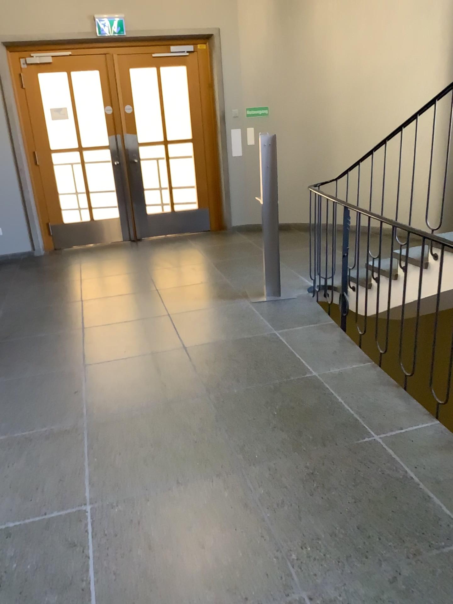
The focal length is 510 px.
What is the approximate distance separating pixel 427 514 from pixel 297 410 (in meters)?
0.87

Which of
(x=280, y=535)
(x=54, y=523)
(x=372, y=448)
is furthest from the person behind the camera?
(x=372, y=448)

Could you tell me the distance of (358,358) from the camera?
3.23 m

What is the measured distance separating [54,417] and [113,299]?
189 cm

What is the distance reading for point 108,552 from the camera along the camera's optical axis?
75.3 inches

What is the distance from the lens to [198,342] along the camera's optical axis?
11.9ft

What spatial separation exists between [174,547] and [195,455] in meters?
0.55

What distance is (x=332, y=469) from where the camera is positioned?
227 centimetres

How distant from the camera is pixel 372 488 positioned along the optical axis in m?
2.15

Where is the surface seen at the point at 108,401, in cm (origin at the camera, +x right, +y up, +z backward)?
(-68, -61, -293)

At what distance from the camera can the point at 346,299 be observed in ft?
11.7

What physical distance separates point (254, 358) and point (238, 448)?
95 cm

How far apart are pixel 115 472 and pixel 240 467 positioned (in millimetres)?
580

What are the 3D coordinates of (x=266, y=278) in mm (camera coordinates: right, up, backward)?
(352, 145, -4320)

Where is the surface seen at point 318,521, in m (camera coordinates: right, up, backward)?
(0.37, -0.89, -1.99)

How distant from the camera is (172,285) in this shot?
15.9 feet

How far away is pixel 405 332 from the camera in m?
2.83

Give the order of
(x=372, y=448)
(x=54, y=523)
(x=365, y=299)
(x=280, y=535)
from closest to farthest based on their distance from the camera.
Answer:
(x=280, y=535)
(x=54, y=523)
(x=372, y=448)
(x=365, y=299)

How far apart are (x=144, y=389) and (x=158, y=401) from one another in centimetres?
17

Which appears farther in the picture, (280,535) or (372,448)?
(372,448)

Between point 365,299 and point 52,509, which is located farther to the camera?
point 365,299

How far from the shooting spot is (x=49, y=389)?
309 cm
